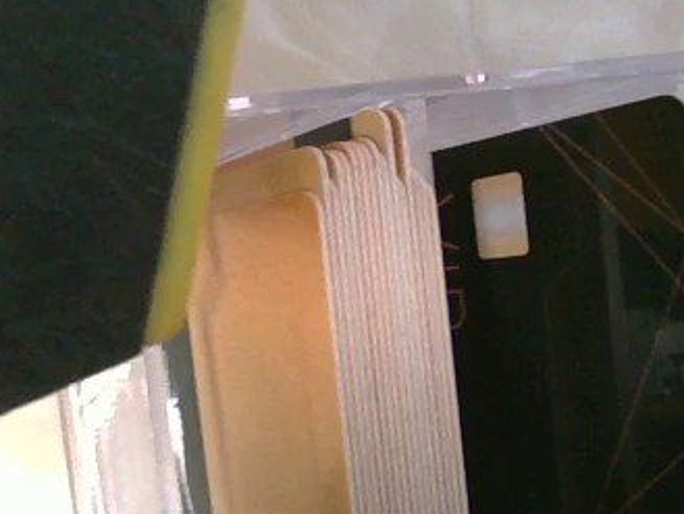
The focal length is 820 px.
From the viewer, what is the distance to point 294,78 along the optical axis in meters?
0.149

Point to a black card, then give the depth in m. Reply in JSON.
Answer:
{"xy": [595, 373], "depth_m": 0.092}

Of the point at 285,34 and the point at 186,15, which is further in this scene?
the point at 285,34

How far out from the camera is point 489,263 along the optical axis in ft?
0.328

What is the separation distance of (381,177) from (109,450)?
8.0 cm

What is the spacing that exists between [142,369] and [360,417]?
69 mm

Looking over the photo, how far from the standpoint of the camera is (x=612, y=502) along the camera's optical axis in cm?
9.0

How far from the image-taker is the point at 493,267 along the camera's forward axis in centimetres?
10.0

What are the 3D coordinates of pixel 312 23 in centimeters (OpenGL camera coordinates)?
(-0.5, 4.2, -15.0)

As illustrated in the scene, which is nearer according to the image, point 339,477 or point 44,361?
point 44,361

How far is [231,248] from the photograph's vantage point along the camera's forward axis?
9.5 centimetres

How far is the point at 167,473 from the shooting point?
141 millimetres

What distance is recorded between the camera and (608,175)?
92mm

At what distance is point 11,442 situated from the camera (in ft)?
0.447

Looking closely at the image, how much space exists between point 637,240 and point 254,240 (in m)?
0.043

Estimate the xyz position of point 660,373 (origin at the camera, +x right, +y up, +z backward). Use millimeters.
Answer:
(35, -13, -89)

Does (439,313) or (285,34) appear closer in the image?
(439,313)
